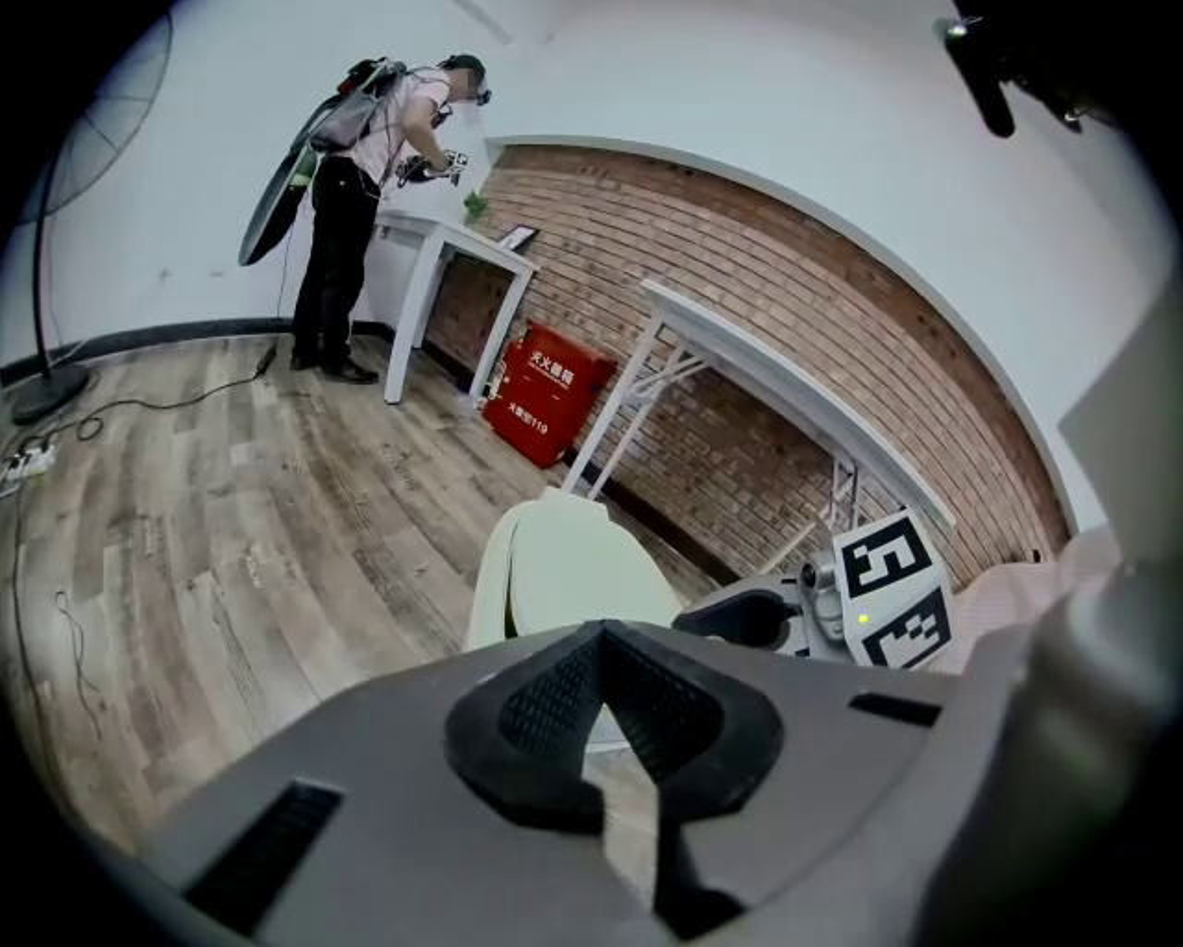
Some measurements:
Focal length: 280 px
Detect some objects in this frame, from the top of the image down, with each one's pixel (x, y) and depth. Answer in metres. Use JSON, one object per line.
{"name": "white wooden table", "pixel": [435, 241], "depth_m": 0.726}
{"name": "white folding table", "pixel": [708, 339], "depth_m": 0.524}
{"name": "red fire extinguisher box", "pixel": [549, 385], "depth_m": 1.076}

